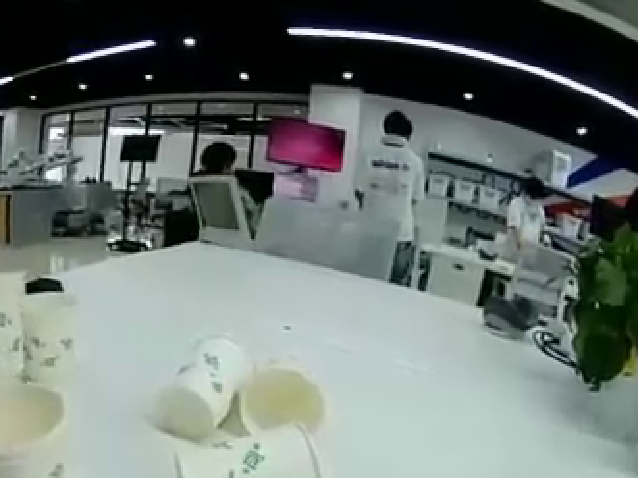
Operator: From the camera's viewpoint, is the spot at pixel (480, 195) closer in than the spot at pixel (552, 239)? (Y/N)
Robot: N
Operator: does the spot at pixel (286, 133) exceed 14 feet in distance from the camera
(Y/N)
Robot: N
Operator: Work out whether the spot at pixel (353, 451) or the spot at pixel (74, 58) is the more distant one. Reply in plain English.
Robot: I'd go with the spot at pixel (74, 58).
